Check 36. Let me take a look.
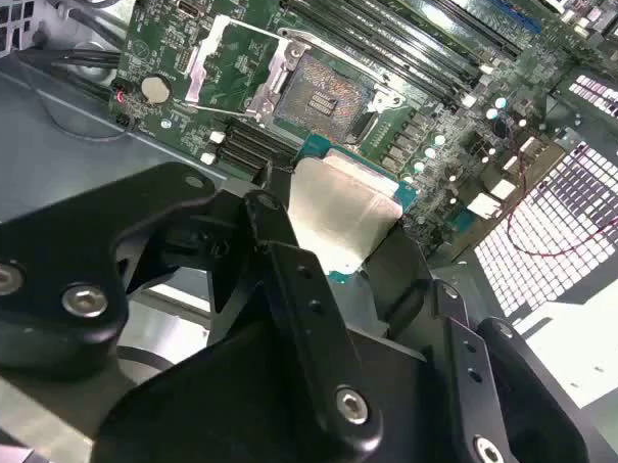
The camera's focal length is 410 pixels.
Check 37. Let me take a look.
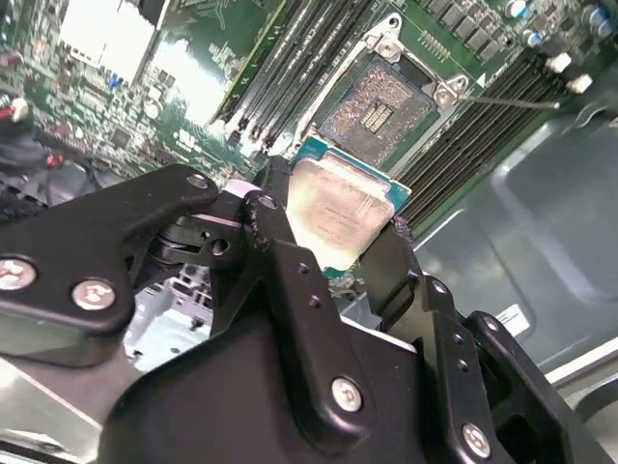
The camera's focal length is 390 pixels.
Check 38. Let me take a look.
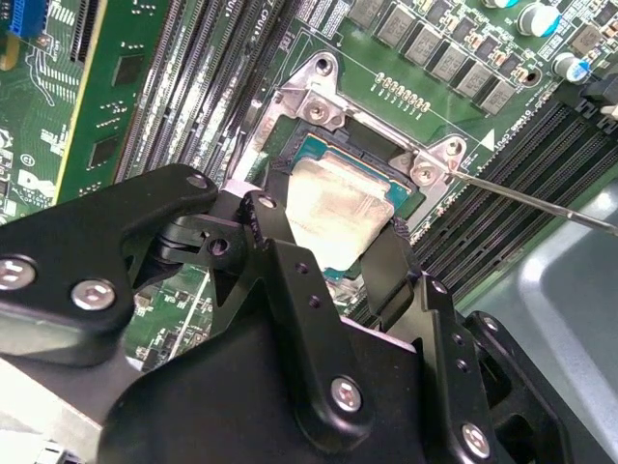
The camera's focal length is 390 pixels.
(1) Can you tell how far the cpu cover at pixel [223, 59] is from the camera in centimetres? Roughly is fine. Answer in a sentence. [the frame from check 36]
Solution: The cpu cover at pixel [223, 59] sits about 29 cm away.
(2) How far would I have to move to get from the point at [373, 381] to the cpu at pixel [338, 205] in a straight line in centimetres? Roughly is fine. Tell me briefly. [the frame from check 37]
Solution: Close to 8 cm.
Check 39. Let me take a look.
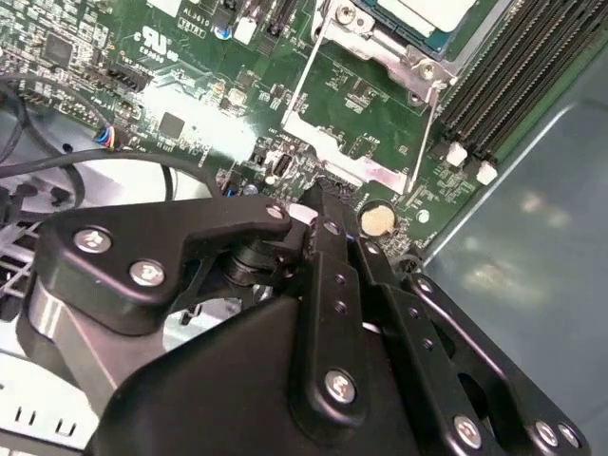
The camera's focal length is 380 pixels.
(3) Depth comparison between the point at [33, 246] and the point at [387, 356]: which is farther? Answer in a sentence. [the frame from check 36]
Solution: It's the point at [387, 356].
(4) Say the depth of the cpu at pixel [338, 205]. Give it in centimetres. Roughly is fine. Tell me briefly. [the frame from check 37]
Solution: 14 cm from the camera.
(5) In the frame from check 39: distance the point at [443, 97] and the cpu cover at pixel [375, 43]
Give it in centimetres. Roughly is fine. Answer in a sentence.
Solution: They're about 4 cm apart.
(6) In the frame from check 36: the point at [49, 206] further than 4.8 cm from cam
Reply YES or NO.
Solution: YES
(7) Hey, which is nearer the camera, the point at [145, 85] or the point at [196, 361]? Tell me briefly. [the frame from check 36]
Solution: Closer: the point at [196, 361]
